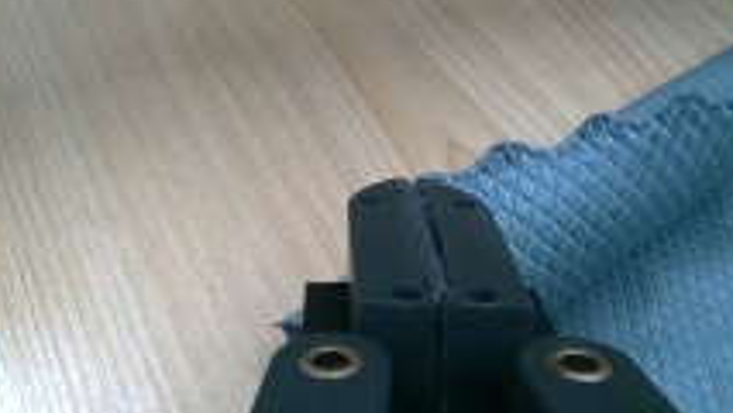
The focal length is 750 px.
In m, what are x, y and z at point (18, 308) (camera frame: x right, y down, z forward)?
(-0.069, 0.020, 0.146)

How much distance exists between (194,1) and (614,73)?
0.111 meters

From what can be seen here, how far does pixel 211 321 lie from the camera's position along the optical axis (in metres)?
0.145

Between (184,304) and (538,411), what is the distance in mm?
96

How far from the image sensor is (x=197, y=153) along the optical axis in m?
0.170

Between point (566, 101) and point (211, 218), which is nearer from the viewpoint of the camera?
point (211, 218)

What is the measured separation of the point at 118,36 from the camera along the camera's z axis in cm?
19.3

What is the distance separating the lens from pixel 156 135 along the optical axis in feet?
0.567

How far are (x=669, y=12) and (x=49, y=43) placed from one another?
0.535 ft

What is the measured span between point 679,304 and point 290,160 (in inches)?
3.42

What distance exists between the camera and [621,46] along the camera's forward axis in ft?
0.637

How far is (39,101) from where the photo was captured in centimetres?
17.9

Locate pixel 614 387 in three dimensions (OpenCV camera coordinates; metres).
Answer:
(0.022, 0.016, 0.067)

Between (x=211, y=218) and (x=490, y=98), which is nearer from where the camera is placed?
(x=211, y=218)

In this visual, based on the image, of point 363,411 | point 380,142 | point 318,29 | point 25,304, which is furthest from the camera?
point 318,29

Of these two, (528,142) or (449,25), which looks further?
(449,25)

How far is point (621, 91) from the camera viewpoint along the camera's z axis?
18.5cm

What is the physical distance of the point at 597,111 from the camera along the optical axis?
0.180m

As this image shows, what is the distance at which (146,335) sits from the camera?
143 millimetres

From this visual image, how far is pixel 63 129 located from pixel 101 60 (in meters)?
0.024

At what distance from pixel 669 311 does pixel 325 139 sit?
0.082 metres

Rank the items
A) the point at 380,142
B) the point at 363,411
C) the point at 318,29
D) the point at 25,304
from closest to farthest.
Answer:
the point at 363,411
the point at 25,304
the point at 380,142
the point at 318,29

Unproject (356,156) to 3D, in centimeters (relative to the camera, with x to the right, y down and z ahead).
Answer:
(-0.2, -1.1, 17.1)
